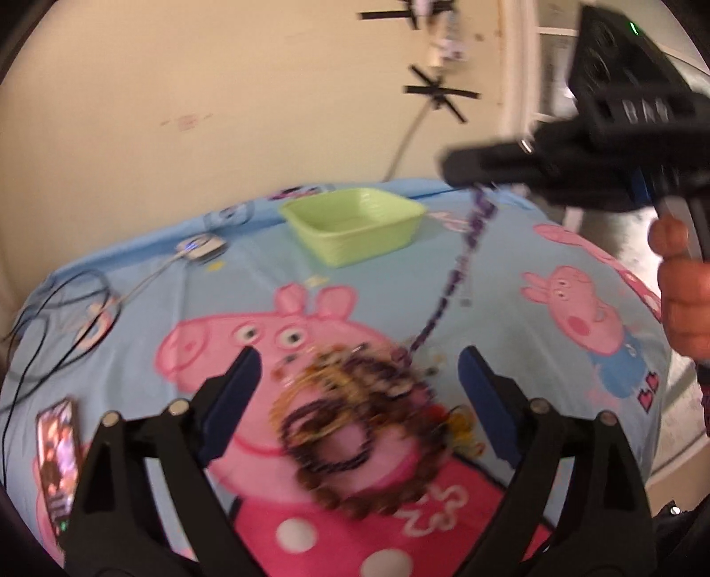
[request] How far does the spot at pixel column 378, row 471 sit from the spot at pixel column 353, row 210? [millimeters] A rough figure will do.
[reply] 406
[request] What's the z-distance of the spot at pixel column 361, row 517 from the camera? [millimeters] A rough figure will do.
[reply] 115
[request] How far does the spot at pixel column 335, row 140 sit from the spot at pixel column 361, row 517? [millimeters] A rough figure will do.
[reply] 533
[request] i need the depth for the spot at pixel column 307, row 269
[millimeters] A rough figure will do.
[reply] 336
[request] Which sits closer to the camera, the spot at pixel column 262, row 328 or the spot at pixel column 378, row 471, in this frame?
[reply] spot at pixel column 378, row 471
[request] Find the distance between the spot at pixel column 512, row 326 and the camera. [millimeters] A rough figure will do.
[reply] 249
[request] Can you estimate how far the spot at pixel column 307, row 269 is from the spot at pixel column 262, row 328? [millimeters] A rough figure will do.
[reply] 108
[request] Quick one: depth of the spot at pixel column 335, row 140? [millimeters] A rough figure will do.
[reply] 464
